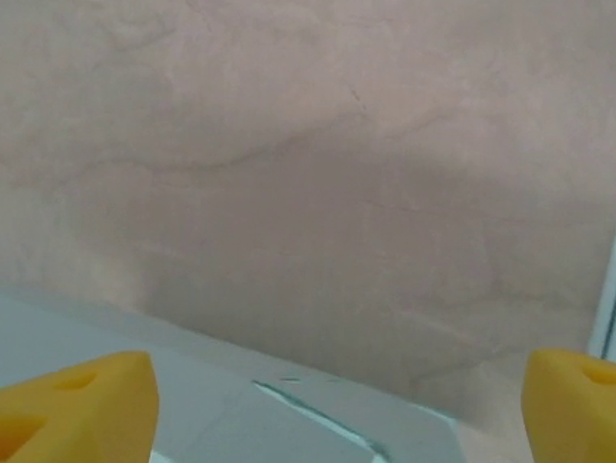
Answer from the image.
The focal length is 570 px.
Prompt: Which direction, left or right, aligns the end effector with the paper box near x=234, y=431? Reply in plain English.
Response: Compared with the jaws, the paper box near x=234, y=431 is off to the left.

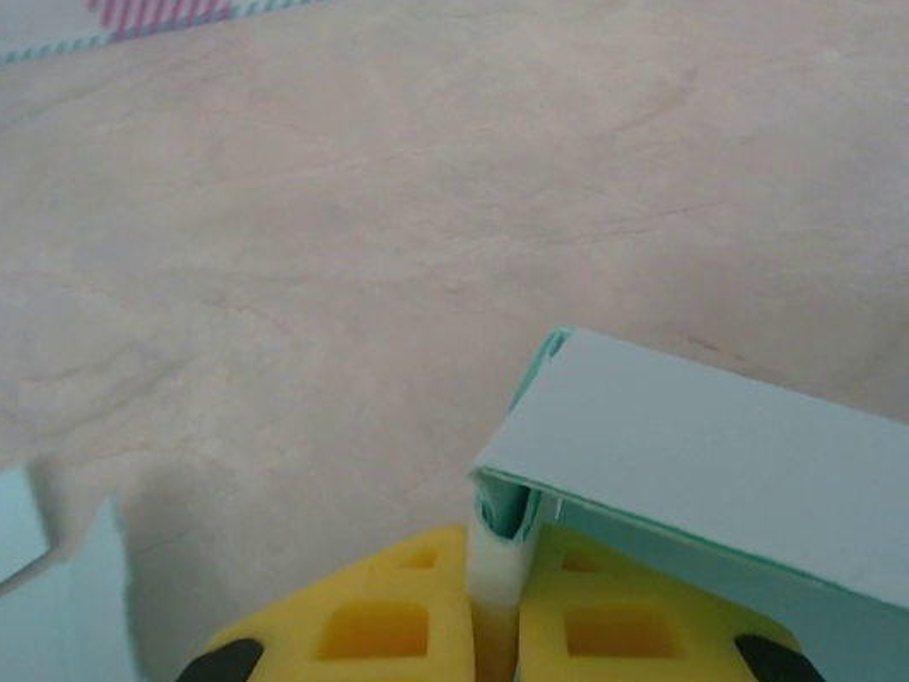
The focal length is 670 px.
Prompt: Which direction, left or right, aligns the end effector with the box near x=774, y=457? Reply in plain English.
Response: Compared with the jaws, the box near x=774, y=457 is off to the right.

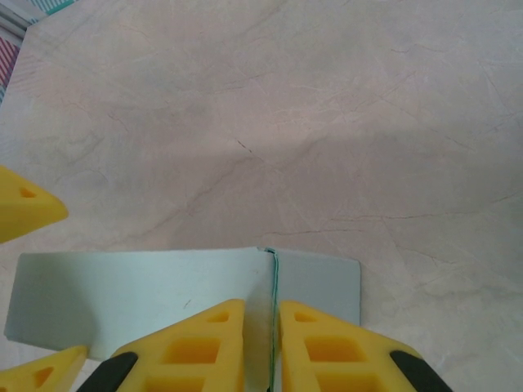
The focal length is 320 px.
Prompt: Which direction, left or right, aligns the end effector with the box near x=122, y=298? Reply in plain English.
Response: Compared with the jaws, the box near x=122, y=298 is off to the left.

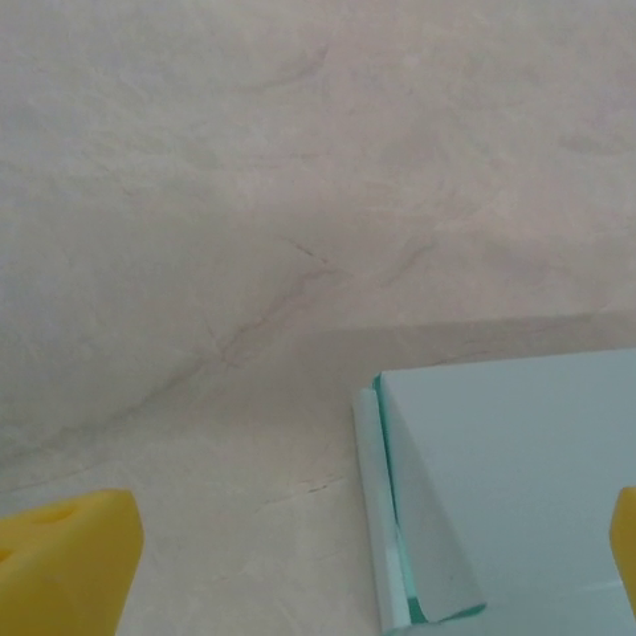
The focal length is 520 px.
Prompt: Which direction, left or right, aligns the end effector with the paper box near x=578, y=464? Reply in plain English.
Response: Compared with the jaws, the paper box near x=578, y=464 is off to the right.

